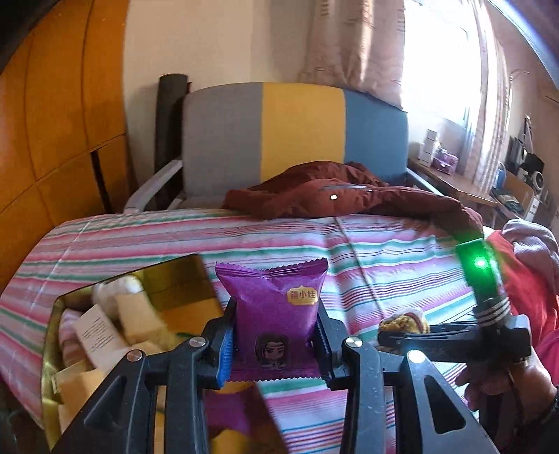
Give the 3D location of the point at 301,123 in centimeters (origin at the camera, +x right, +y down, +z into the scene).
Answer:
(11.8, -53.5, 83.8)

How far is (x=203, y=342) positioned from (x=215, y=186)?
0.970 meters

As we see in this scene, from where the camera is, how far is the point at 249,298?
91 millimetres

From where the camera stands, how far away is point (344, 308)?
0.971 ft

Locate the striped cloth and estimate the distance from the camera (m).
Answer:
[367,251], 0.382 m

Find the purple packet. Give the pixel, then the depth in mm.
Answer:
(273, 307), 90 mm

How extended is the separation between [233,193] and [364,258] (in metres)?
0.311

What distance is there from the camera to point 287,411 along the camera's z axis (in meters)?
0.173

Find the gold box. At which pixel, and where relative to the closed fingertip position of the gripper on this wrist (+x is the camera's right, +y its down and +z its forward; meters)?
[115, 304], offset (-0.204, 0.042, 0.083)

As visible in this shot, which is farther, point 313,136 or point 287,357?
point 313,136

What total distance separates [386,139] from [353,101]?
24.6cm

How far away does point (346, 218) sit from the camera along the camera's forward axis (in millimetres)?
472

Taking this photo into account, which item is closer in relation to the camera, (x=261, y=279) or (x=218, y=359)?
(x=218, y=359)

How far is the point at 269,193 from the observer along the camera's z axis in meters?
0.422

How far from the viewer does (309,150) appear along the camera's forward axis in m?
0.889

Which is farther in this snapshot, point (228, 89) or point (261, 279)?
point (228, 89)

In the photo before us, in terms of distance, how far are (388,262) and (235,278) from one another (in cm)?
35.0

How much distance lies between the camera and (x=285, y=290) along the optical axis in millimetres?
93

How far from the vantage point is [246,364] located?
0.291 feet

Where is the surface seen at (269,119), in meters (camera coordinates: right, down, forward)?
(-0.022, -0.548, 0.832)
